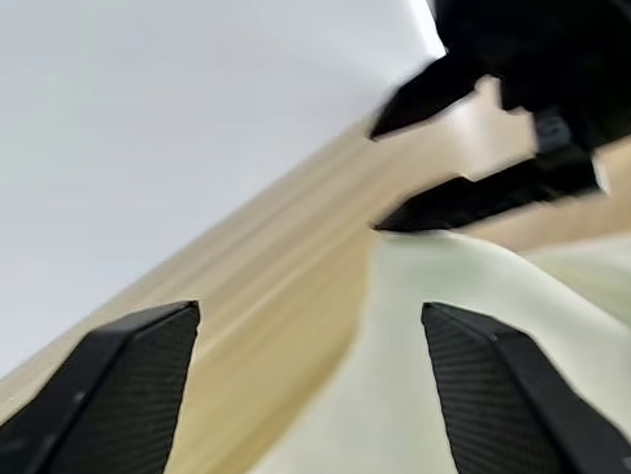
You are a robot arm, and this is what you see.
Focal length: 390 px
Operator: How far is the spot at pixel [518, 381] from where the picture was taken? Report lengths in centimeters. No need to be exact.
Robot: 6 cm.
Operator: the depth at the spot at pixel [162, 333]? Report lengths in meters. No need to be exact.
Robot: 0.08 m.
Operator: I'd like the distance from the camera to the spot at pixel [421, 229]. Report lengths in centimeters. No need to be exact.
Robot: 20 cm.
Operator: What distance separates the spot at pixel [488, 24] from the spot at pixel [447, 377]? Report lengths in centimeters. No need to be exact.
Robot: 13 cm.
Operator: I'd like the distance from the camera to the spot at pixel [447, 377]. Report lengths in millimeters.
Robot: 89 mm.
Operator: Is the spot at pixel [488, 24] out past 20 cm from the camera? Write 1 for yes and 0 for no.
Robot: 0
